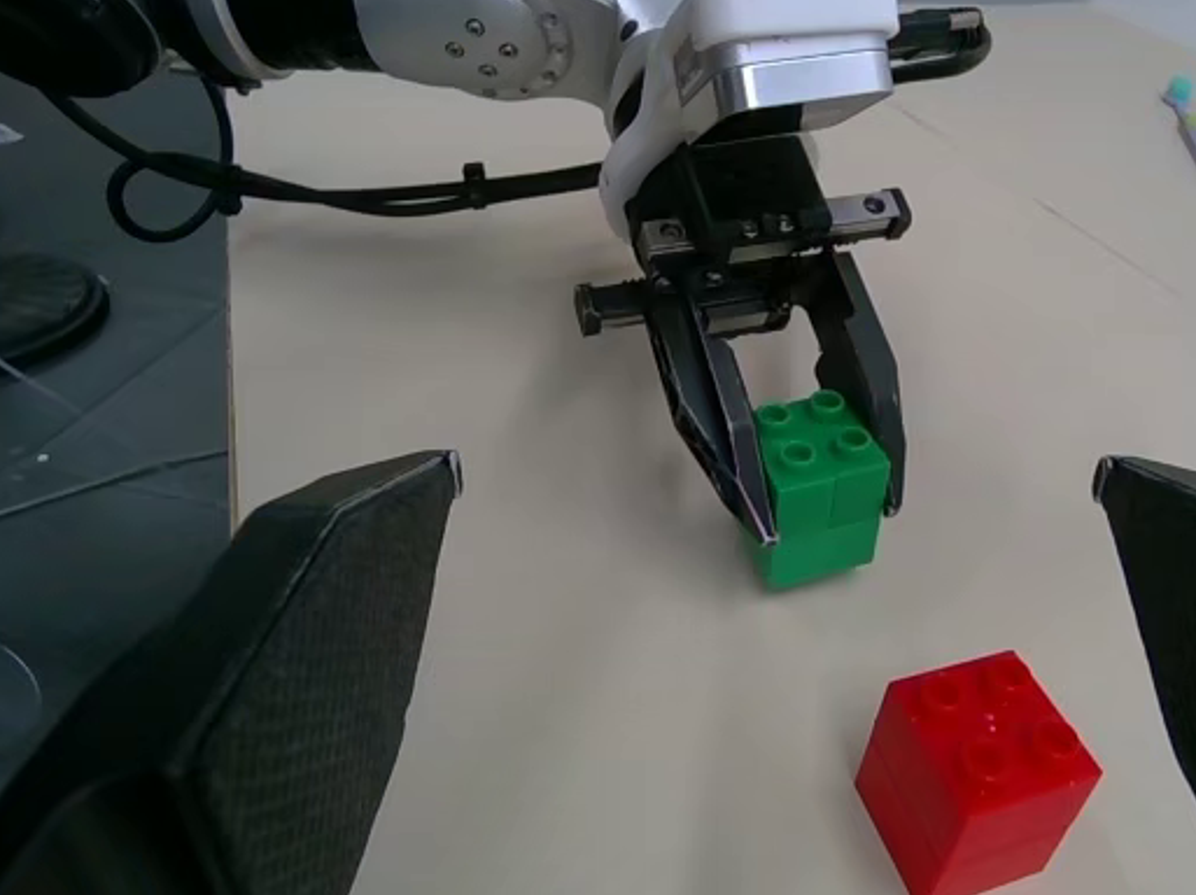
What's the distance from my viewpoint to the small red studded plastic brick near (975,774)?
173 mm
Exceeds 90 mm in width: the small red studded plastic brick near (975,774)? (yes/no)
no
